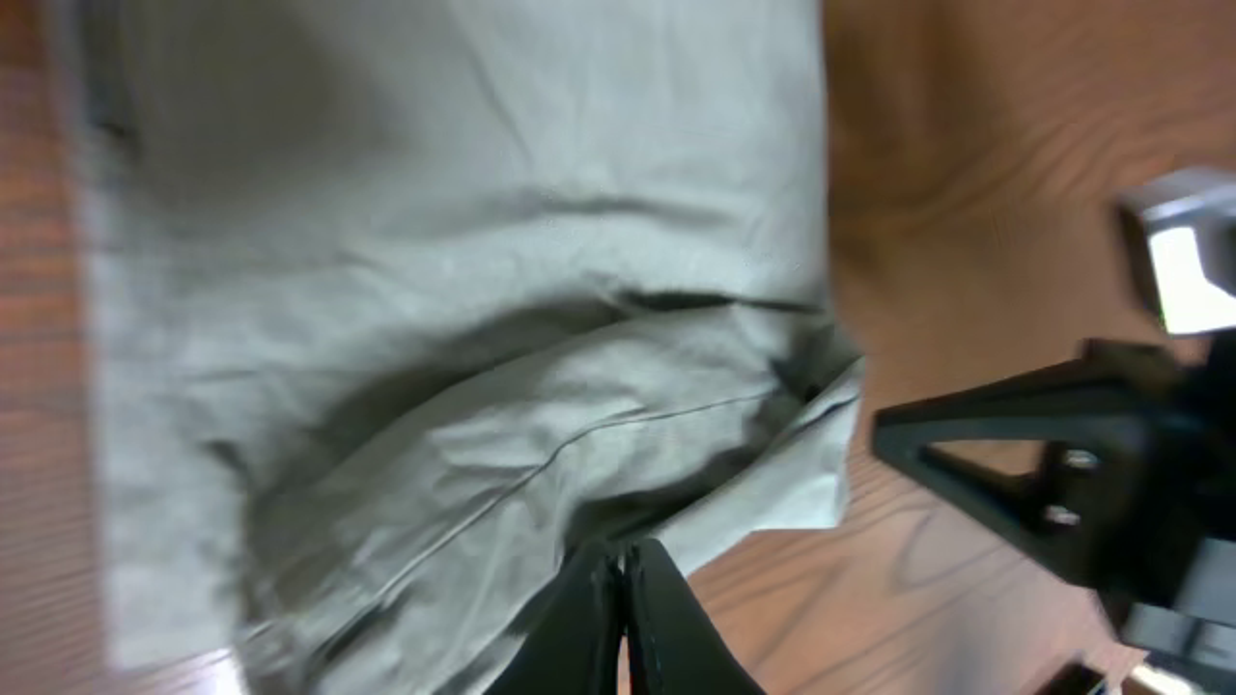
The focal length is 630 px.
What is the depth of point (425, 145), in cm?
20.6
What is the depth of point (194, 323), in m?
0.184
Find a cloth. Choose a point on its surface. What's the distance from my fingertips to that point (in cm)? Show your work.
Where the fingertips would meet: at (616, 570), depth ≈ 9.5 cm
Cloth: at (474, 350), depth ≈ 22.0 cm
Ahead = object depth − fingertip depth = 22.0 − 9.5 = 12.5 cm
Right of the fingertips ≈ -5.1 cm
Down from the fingertips ≈ -3.3 cm
Total distance = √(ahead² + right² + down²) = √(12.5² + (-5.1)² + (-3.3)²) = 13.9 cm
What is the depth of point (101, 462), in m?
0.182
